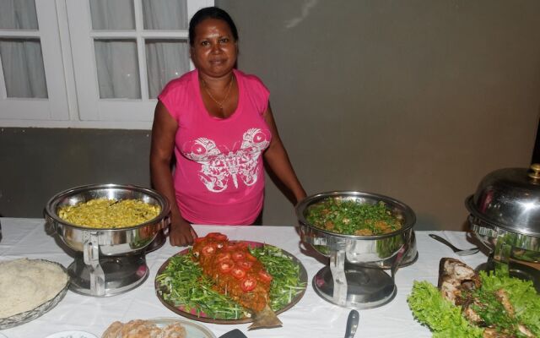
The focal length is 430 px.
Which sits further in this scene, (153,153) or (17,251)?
(153,153)

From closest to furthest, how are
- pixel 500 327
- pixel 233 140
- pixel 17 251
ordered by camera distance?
pixel 500 327, pixel 17 251, pixel 233 140

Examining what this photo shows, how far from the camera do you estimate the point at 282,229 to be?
239 cm

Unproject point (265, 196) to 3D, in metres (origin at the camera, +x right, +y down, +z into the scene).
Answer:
(-0.04, 0.25, 3.99)

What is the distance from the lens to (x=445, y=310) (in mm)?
1487

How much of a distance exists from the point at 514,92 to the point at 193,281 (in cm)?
325

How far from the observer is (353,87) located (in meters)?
3.66

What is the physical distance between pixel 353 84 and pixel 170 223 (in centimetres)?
208

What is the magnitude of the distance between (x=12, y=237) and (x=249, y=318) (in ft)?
4.56

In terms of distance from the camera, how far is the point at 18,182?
12.9ft

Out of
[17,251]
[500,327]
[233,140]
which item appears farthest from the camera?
[233,140]

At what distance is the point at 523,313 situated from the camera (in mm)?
1549

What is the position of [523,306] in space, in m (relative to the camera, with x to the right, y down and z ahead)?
(0.93, 0.50, 1.59)

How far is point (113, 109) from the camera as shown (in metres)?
3.76

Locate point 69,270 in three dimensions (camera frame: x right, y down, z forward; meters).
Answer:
(-0.89, 0.45, 1.93)

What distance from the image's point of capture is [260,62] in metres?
3.59

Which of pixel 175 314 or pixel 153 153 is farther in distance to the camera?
pixel 153 153

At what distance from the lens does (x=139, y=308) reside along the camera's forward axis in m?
1.73

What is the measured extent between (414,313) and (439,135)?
2.50m

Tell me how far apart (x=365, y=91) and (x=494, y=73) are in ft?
3.53

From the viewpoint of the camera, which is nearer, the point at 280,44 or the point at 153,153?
the point at 153,153

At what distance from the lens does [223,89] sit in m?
2.60

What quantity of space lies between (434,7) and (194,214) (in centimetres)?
250
